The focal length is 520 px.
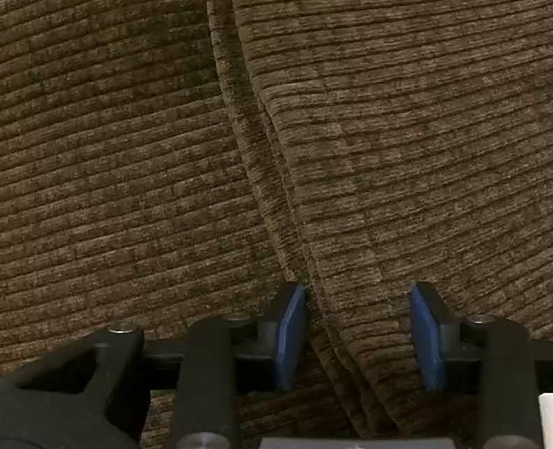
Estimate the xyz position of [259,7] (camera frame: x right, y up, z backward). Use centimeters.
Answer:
(-0.8, 7.7, -17.6)

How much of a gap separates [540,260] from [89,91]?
0.588ft

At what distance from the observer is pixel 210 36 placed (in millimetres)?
191

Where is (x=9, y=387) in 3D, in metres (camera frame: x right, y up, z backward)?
(-0.045, -0.027, -0.076)

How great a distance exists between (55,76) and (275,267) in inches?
4.43

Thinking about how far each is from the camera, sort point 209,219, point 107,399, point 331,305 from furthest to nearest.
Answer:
point 209,219, point 331,305, point 107,399

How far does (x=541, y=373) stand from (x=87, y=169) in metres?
0.164

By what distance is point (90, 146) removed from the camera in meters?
0.189

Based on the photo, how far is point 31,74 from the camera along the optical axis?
0.609 feet

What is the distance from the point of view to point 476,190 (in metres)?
0.175

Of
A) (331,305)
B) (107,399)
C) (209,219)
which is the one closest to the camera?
(107,399)

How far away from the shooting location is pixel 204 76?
7.62 inches

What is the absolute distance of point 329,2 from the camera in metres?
0.181

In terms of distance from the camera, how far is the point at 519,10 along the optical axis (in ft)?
0.619

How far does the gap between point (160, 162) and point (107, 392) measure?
0.402 ft

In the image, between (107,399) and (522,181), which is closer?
(107,399)

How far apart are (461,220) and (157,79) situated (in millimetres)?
123

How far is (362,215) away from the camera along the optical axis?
0.168 metres

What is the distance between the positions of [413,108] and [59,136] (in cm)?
13.4

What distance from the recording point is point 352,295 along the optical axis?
164 mm

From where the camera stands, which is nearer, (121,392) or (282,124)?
(121,392)

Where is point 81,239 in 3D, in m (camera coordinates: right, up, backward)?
(-0.072, -0.007, -0.185)

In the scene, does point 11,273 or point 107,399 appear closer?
point 107,399
